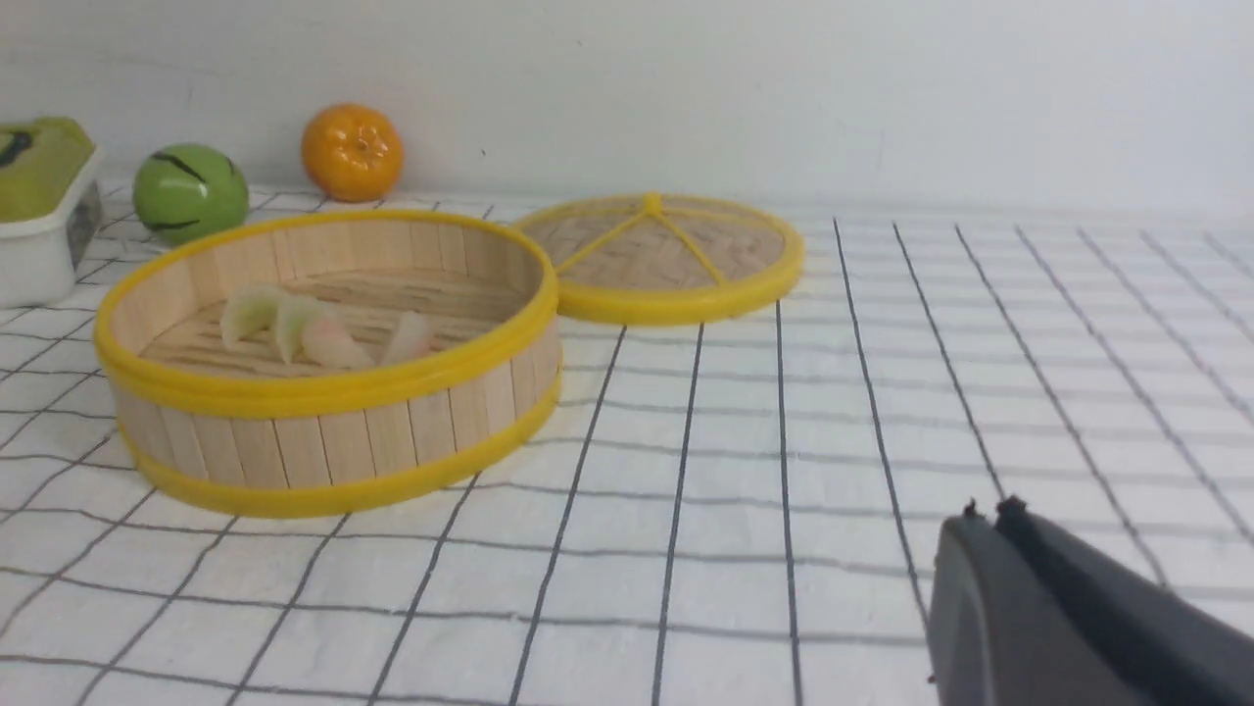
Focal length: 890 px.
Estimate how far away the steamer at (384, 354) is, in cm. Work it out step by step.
Real size: about 20.3 cm
Edges: (113, 396), (557, 329)
Size in the image = sqrt((557 - 113)^2 + (396 - 329)^2) = 449 px
Distance = focal length * real size / size in the image = 890 * 20.3 / 449 = 40.2 cm
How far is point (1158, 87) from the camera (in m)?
0.693
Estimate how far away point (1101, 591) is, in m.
0.090
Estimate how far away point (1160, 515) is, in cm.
38.6
